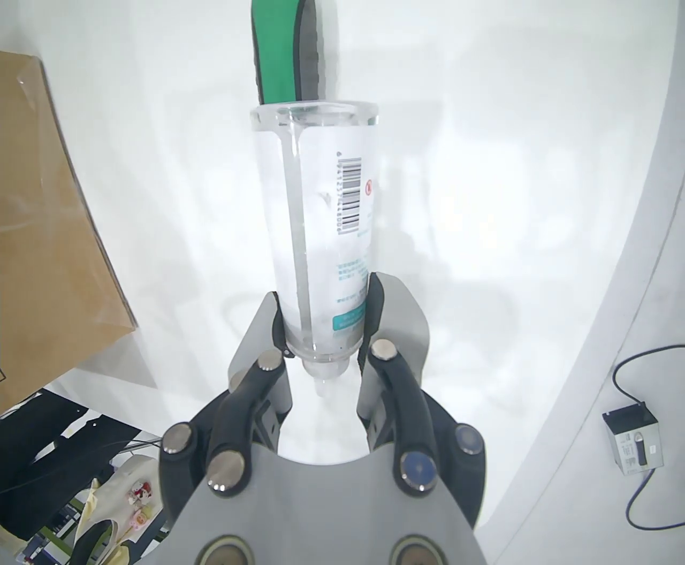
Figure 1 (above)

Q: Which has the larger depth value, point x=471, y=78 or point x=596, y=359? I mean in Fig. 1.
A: Point x=596, y=359.
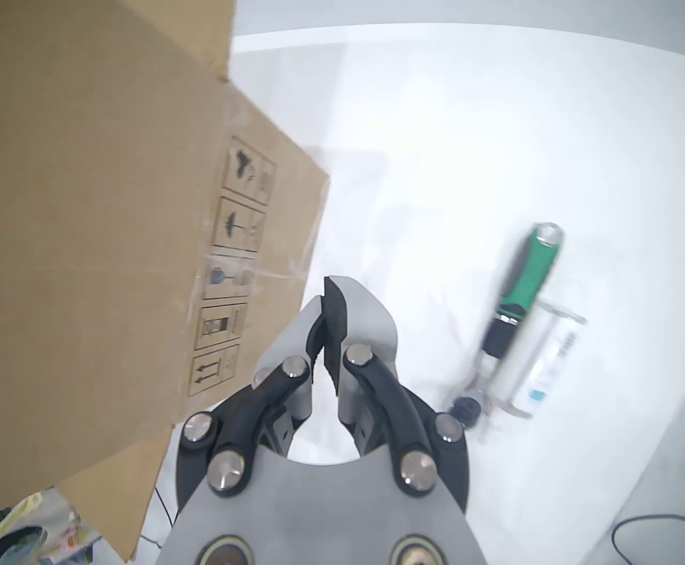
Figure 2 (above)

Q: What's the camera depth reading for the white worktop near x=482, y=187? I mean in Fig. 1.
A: 12 centimeters.
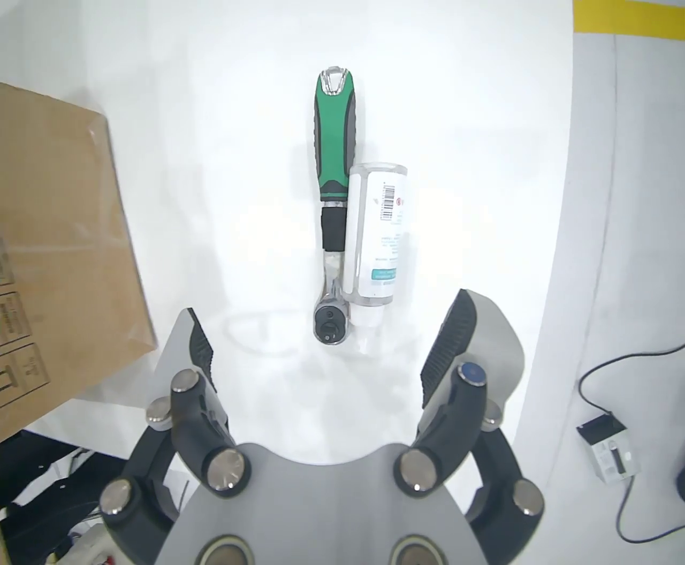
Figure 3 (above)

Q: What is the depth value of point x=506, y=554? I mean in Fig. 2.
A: 25 centimeters.
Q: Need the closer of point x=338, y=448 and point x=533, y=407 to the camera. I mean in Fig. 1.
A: Point x=533, y=407.
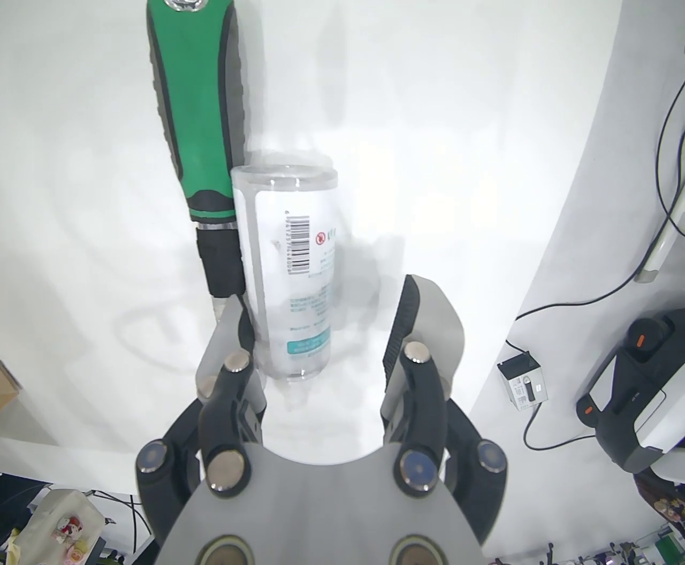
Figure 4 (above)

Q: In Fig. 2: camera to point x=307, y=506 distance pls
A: 5 centimeters.
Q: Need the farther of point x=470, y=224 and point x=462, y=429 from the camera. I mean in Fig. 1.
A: Point x=470, y=224.
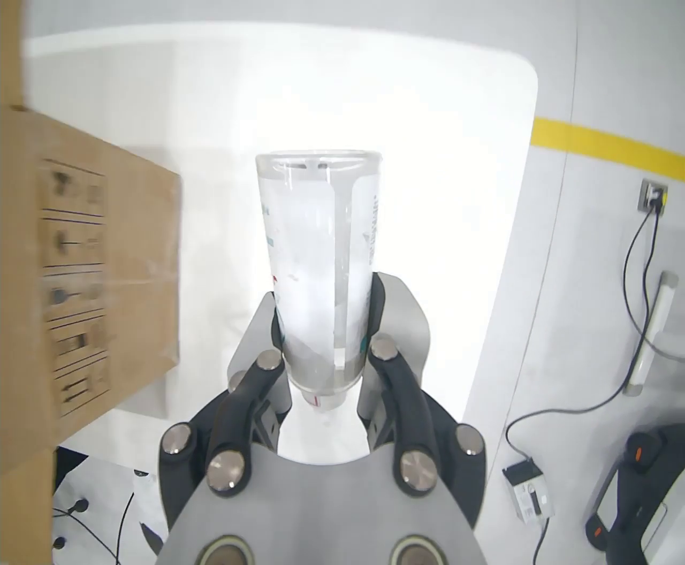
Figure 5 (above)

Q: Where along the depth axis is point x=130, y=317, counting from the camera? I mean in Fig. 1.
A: 25 centimeters.
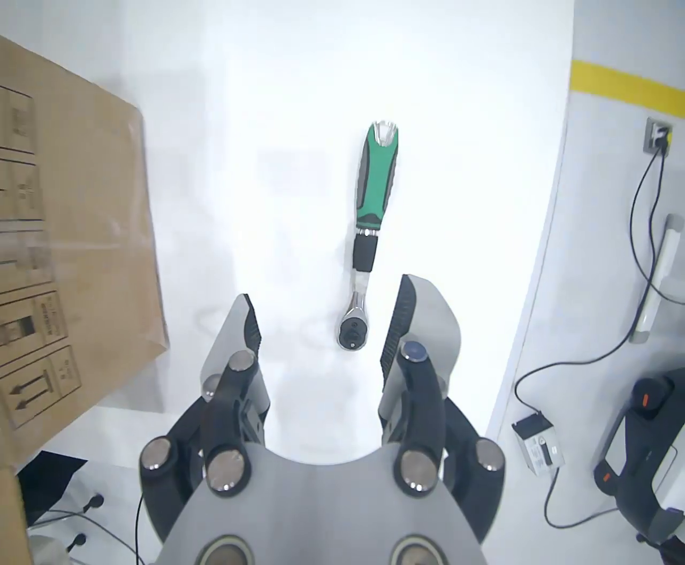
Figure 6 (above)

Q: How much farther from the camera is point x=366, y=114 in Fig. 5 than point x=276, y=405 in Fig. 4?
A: 7 centimeters.
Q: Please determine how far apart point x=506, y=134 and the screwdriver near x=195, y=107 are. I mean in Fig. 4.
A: 12 centimeters.
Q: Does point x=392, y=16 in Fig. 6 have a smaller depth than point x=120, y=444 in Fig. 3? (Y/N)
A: Y.
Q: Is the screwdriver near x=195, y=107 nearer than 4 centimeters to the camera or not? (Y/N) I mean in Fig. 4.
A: N.
